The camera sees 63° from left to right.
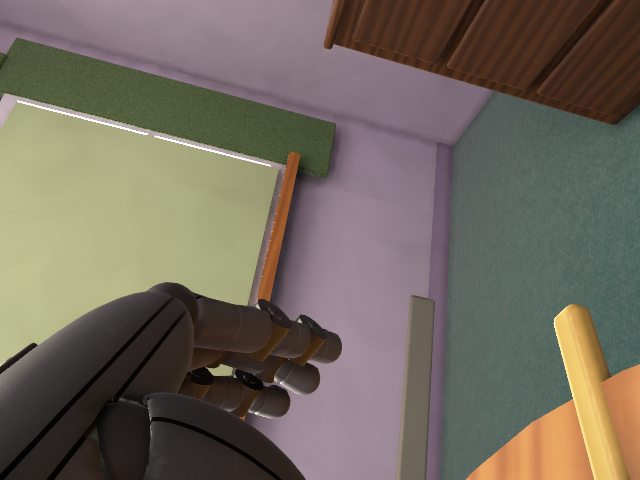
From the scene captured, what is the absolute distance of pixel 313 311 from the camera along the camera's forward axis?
86.88 inches

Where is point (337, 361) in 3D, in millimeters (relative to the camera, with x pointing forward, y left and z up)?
(2136, -72, -502)

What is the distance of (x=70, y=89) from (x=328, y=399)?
5.829 feet

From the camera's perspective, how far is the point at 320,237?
2.368 metres

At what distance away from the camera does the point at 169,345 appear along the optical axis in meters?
0.097

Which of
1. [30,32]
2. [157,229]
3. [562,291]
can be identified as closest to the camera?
[562,291]

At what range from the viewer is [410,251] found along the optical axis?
96.10 inches

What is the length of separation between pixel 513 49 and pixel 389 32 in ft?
1.004

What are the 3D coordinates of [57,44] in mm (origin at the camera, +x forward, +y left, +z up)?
(2511, 1275, 950)

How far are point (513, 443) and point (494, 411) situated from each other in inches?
62.85

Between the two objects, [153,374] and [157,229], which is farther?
[157,229]

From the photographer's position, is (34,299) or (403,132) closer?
(34,299)

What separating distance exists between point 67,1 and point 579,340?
8.722 feet

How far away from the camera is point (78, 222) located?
2.068 meters

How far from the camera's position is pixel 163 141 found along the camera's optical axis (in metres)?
2.314

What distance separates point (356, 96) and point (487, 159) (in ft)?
2.351

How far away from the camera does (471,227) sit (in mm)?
2289

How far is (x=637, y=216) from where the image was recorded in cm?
130.1

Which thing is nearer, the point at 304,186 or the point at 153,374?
the point at 153,374

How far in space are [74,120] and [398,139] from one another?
155.7cm

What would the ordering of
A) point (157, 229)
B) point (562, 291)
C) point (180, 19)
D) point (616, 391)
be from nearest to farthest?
point (616, 391) → point (562, 291) → point (157, 229) → point (180, 19)

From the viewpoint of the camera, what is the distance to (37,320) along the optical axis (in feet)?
6.157

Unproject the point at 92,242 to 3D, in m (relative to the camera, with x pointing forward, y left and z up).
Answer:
(2.045, 0.900, -0.010)
